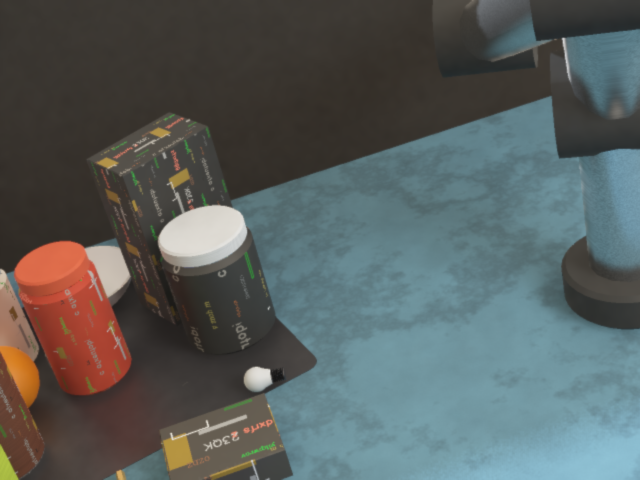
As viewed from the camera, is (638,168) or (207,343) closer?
(638,168)

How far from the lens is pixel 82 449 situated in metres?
0.936

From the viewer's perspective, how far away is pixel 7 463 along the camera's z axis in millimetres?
882

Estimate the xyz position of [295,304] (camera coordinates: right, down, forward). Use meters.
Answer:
(-0.023, 0.061, 1.045)

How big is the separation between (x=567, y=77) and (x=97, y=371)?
0.475 metres

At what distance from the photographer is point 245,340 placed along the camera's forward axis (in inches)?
39.01

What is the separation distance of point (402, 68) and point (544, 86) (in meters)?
0.212

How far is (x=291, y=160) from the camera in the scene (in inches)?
57.72

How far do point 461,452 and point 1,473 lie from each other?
0.361 meters

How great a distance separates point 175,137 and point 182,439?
0.930 feet

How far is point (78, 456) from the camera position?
93.0cm

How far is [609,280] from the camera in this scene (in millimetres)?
918

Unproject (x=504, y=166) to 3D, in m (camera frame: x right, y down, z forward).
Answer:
(0.196, -0.078, 1.170)

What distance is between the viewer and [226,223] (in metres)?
0.969

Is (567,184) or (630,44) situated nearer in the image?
(630,44)

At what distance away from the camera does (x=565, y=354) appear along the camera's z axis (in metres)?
0.907
